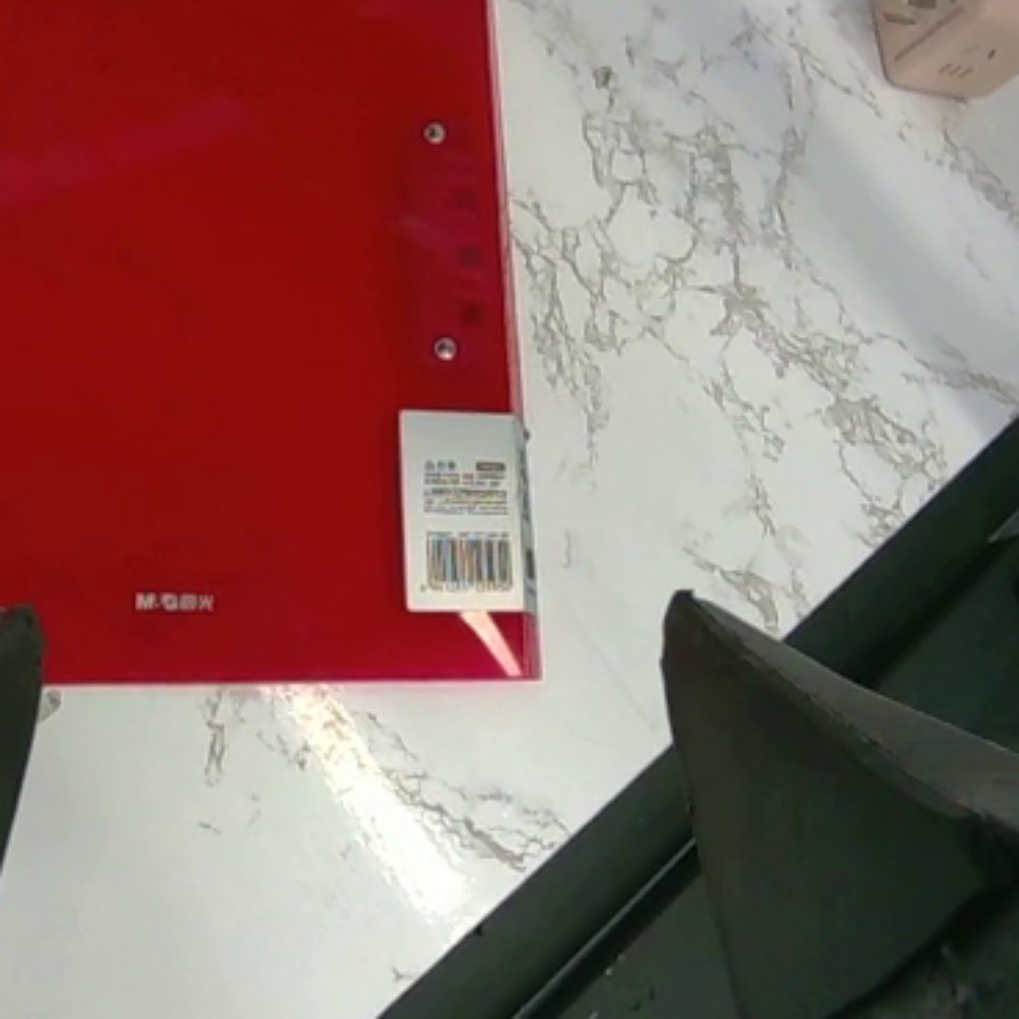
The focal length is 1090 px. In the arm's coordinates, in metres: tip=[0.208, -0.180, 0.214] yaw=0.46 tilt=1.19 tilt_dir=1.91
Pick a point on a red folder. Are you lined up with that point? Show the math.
Red folder: at (156, 233)
Going straight down, the gripper lands at: (156, 740)
Error right in the image: about -0.010 m
Error up in the image: about 0.169 m
Image right, in the arm's axes = (cos(yaw), sin(yaw)) = (cos(0.46), sin(0.46)) = (0.896, 0.444)
Image up, in the arm's axes = (-sin(yaw), cos(yaw)) = (-0.444, 0.896)
Move = error right * image right + error up * image up = -0.010 * (0.896, 0.444) + 0.169 * (-0.444, 0.896) = (-0.084, 0.147) m
Goal = tip + move = (0.208, -0.180) + (-0.084, 0.147) = (0.124, -0.033) m
Distance to move = sqrt((-0.084)^2 + 0.147^2) = 0.169 m
Lined up (within 0.02 m)? 0.169 >= 0.02, so no
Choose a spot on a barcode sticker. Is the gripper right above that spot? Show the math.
Barcode sticker: at (463, 461)
Going straight down, the gripper lands at: (156, 740)
Error right in the image: about 0.099 m
Error up in the image: about 0.097 m
Image right, in the arm's axes = (cos(yaw), sin(yaw)) = (cos(0.46), sin(0.46)) = (0.896, 0.444)
Image up, in the arm's axes = (-sin(yaw), cos(yaw)) = (-0.444, 0.896)
Move = error right * image right + error up * image up = 0.099 * (0.896, 0.444) + 0.097 * (-0.444, 0.896) = (0.046, 0.131) m
Goal = tip + move = (0.208, -0.180) + (0.046, 0.131) = (0.254, -0.049) m
Distance to move = sqrt(0.046^2 + 0.131^2) = 0.139 m
Lined up (within 0.02 m)? 0.139 >= 0.02, so no
